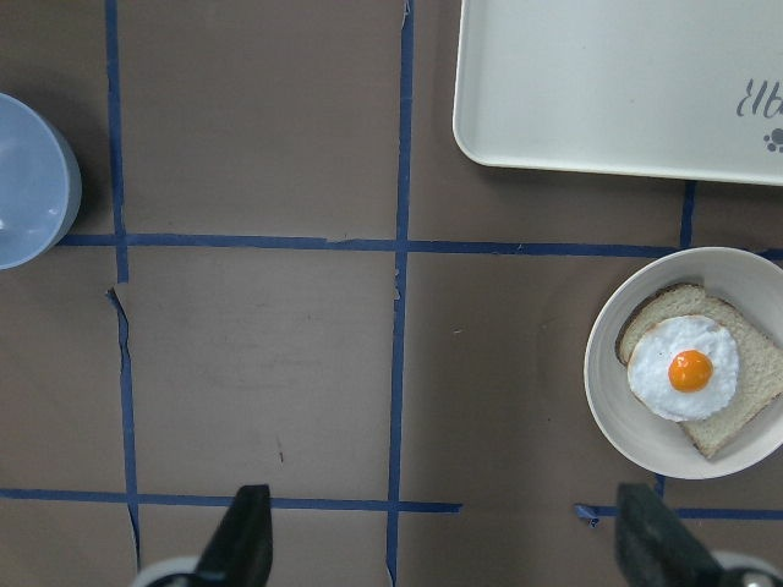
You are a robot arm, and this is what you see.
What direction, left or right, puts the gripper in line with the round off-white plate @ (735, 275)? right
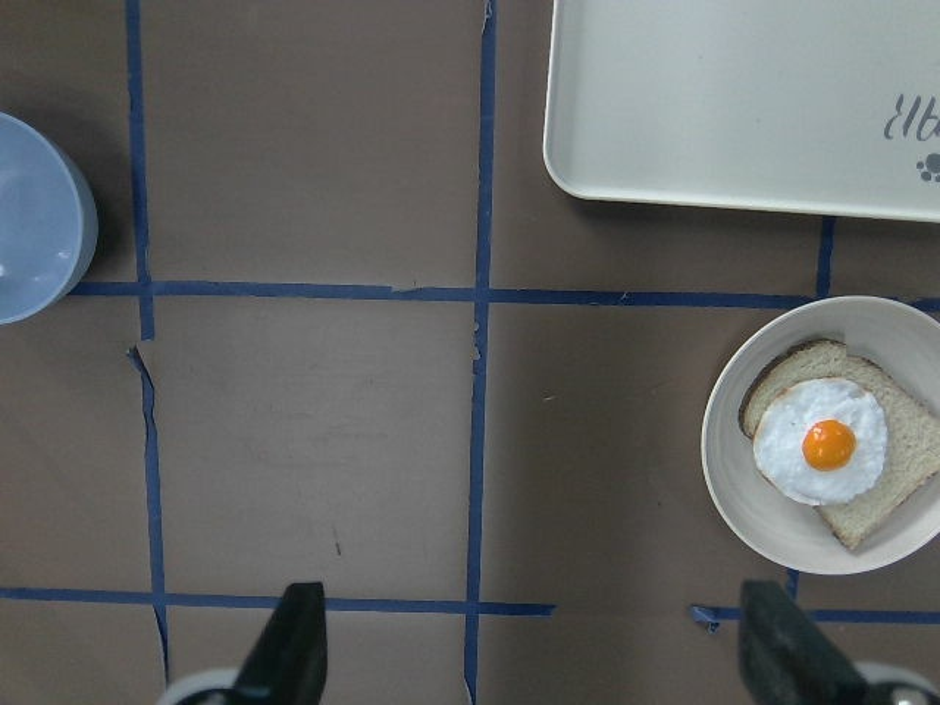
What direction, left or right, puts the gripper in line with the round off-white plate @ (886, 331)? right
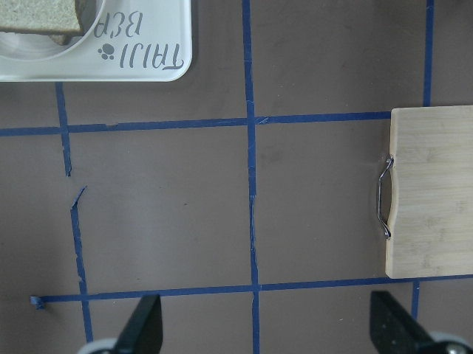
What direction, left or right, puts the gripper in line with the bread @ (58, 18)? left
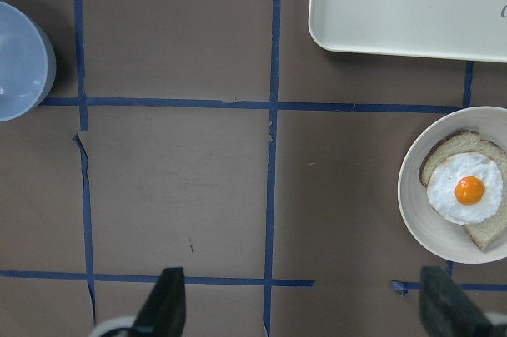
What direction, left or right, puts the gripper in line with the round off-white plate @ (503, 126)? right
